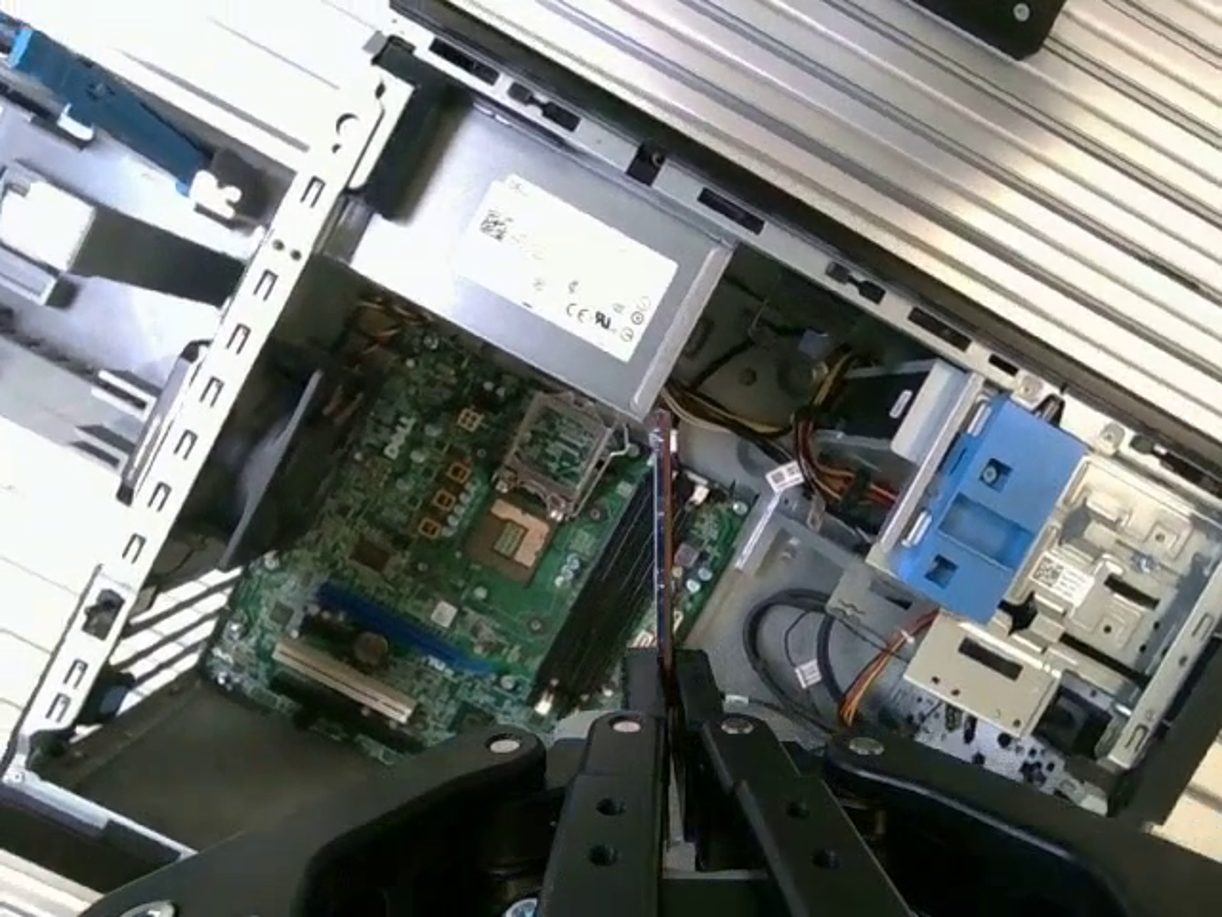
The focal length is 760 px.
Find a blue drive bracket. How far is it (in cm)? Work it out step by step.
Pixel: (993, 499)
Edge pixels: (932, 600), (1038, 416)
Size in pixels = √((1038 − 932)² + (600 − 416)²) = 212 px
True size ≈ 8.2 cm
Distance = focal length × true size / size in pixels = 760 × 8.2 / 212 = 29.4 cm
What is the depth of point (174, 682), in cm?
42.1
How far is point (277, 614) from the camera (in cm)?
44.1
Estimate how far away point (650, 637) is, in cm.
45.1
